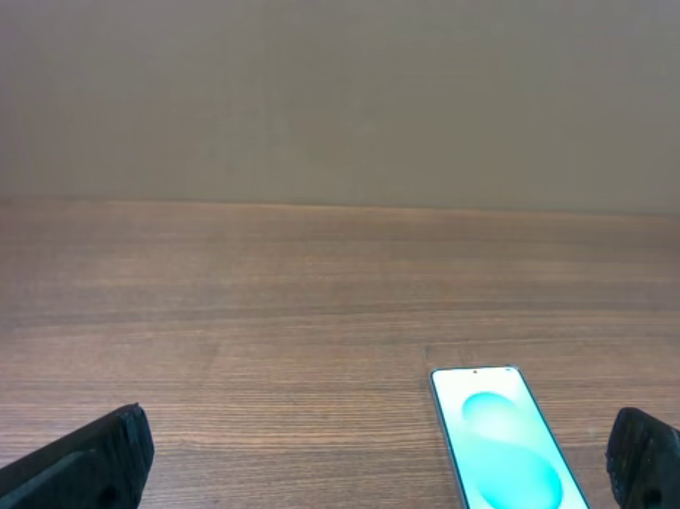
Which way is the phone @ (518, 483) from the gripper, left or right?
Right.
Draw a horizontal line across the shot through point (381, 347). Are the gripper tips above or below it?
Below.
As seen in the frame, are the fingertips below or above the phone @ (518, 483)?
Above.
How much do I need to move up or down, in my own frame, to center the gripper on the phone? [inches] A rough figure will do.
Down 6 inches.
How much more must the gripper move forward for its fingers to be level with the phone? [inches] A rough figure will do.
Around 5 inches.
